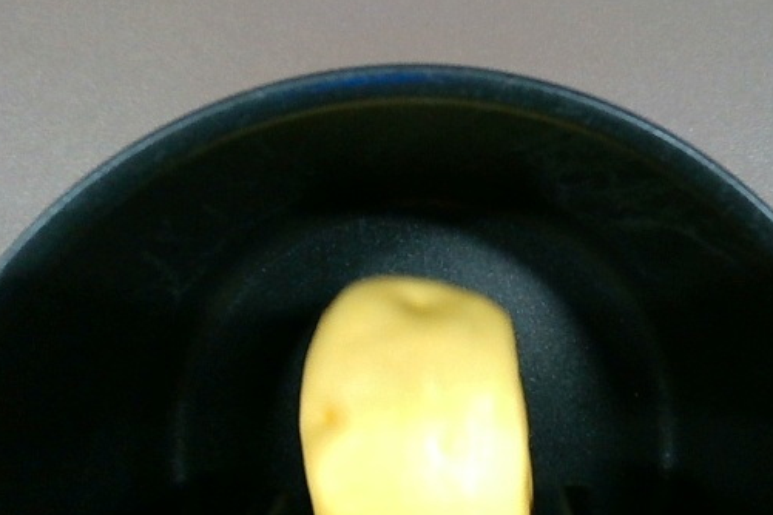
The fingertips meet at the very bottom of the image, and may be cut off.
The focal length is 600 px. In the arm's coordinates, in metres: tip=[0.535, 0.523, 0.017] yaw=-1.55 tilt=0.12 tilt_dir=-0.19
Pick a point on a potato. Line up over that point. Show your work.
Potato: at (414, 444)
Spot straight below the gripper: (425, 508)
Offset right in the picture ≈ 0.000 m
Offset up in the picture ≈ 0.026 m
Picture right, in the arm's axes = (cos(yaw), sin(yaw)) = (cos(-1.55), sin(-1.55)) = (0.021, -1.000)
Picture up, in the arm's axes = (-sin(yaw), cos(yaw)) = (1.000, 0.021)
Move = offset right * picture right + offset up * picture up = 0.000 * (0.021, -1.000) + 0.026 * (1.000, 0.021) = (0.026, 0.001) m
Goal = tip + move = (0.535, 0.523) + (0.026, 0.001) = (0.561, 0.524) m
Length of the move = sqrt(0.026^2 + 0.001^2) = 0.026 m
Lined up before moving (within 0.02 m)? 0.026 >= 0.02, so no
